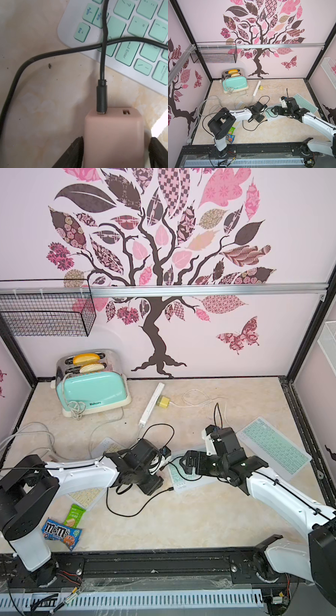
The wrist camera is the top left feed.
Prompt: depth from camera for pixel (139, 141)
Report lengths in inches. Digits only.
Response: 2.6

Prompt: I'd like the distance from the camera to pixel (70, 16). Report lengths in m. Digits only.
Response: 0.101

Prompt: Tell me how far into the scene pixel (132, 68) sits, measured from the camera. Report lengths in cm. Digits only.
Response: 8.8

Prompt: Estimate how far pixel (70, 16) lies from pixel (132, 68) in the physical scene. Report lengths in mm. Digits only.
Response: 67

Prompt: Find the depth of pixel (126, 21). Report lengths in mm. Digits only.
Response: 88

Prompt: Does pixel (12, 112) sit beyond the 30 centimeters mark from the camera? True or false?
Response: false

